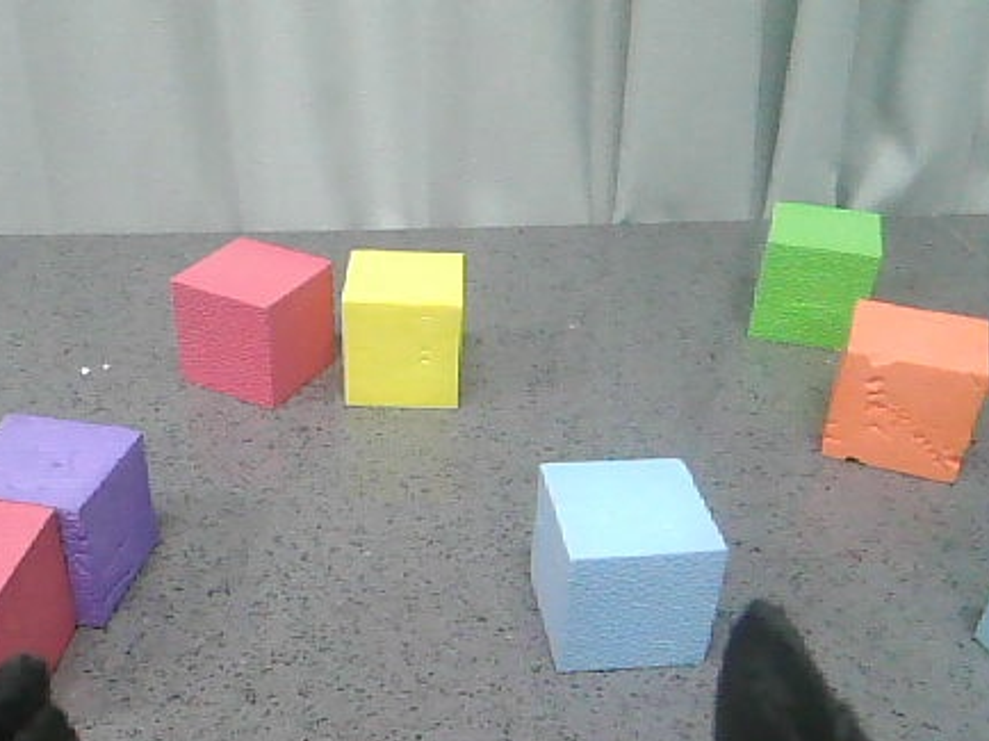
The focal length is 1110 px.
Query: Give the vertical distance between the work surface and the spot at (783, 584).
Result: 0 mm.
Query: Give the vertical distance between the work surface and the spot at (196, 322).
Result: 40 mm.
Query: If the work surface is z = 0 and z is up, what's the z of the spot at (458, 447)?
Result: 0 mm.
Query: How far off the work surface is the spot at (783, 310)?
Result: 19 mm.
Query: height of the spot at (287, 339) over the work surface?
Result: 34 mm.
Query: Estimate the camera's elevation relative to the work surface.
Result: 317 mm.
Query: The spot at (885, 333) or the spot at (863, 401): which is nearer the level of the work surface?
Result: The spot at (863, 401).
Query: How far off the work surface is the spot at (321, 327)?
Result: 27 mm.
